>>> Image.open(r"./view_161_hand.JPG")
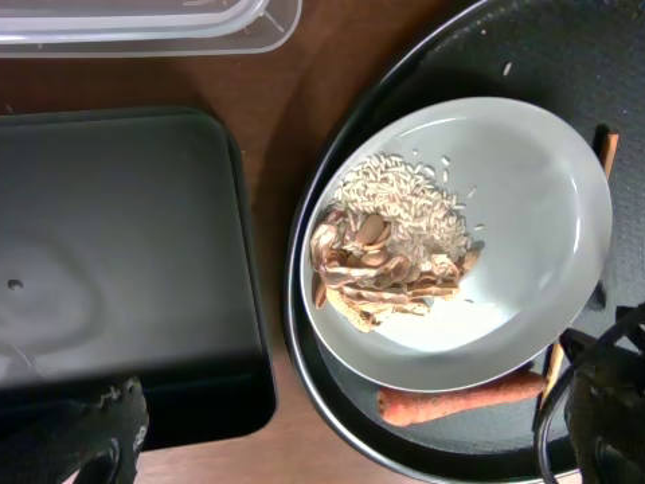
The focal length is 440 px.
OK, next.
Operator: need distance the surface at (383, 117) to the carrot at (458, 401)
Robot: 194 mm
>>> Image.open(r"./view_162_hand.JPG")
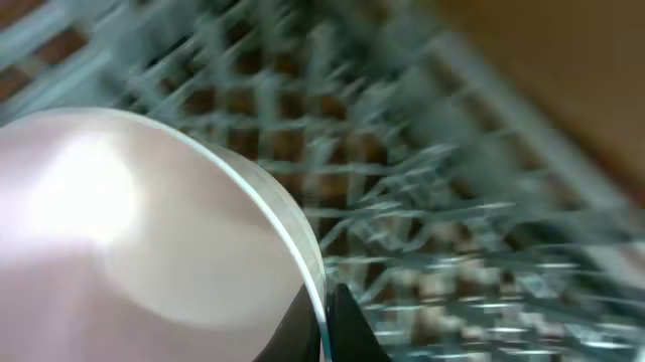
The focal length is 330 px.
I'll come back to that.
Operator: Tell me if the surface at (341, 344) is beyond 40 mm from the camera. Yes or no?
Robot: yes
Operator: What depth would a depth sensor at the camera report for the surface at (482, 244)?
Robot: 276 mm
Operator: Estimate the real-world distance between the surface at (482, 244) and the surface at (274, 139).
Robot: 196 mm
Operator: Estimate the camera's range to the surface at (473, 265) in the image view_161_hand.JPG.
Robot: 262 mm
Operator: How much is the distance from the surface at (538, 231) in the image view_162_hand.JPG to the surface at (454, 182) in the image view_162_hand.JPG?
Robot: 84 mm
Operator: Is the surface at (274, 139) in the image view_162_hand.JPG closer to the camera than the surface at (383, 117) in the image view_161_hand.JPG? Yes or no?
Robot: no
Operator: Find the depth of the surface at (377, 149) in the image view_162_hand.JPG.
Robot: 276 mm
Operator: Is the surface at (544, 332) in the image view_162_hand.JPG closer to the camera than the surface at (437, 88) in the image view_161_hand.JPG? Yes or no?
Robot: no
